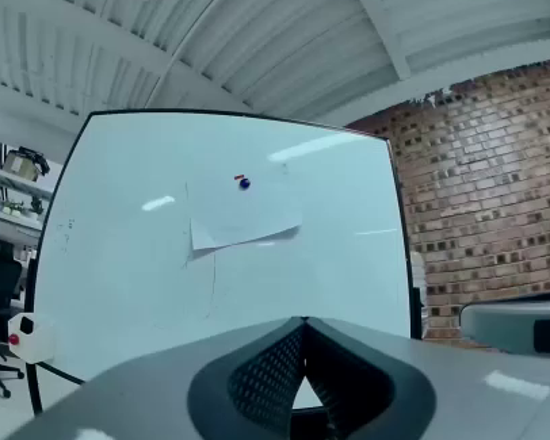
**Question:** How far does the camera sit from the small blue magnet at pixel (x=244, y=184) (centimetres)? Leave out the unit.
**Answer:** 55

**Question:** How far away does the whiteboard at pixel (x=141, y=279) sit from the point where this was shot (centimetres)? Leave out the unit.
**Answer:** 45

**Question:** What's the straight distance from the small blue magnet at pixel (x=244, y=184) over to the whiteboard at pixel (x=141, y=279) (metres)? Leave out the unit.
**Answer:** 0.35

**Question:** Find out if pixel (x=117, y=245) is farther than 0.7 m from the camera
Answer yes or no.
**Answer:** No.

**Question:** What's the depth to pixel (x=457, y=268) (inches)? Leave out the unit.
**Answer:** 32

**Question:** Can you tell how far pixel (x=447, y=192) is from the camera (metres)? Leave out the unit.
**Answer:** 0.91

